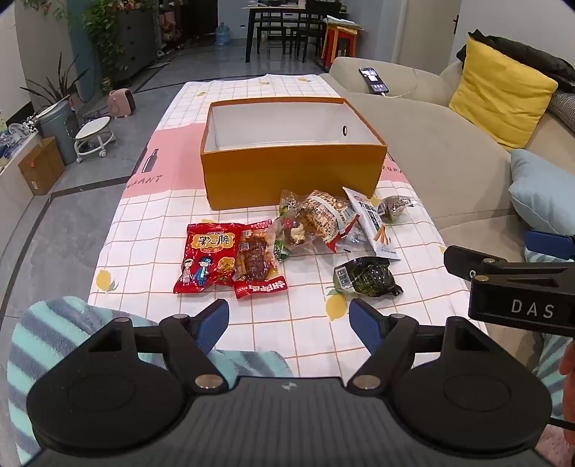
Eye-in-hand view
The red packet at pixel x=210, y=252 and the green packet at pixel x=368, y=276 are 21.7 centimeters apart.
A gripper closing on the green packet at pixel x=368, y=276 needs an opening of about 5.5 centimeters.
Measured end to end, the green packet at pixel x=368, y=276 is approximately 8.4 centimeters.
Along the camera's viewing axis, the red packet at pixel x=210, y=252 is 35.8 centimeters out.
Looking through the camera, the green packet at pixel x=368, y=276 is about 34.9 centimeters away.
